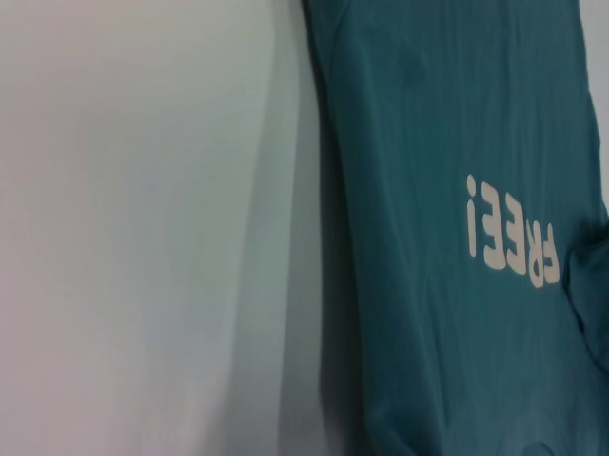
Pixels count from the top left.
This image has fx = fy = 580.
viewer distance to the surface at x=589, y=184 ... 57.2 centimeters
the surface at x=593, y=180 z-depth ... 58.0 centimeters
the surface at x=353, y=96 range from camera ... 25.4 centimeters
3D distance between the surface at x=353, y=96 and the surface at x=262, y=26 ... 4.9 centimeters
viewer distance to the surface at x=345, y=254 ... 26.1 centimeters
